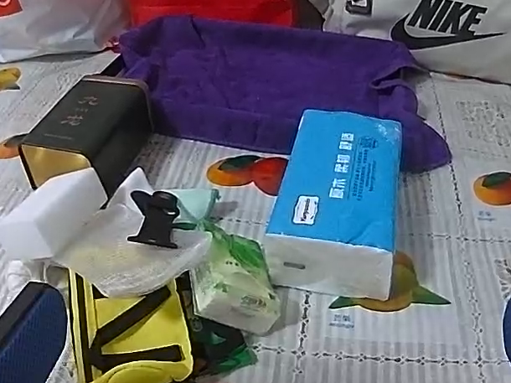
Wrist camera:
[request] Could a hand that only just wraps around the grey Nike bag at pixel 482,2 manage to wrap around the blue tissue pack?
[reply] yes
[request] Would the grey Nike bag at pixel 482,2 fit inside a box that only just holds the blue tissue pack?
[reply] no
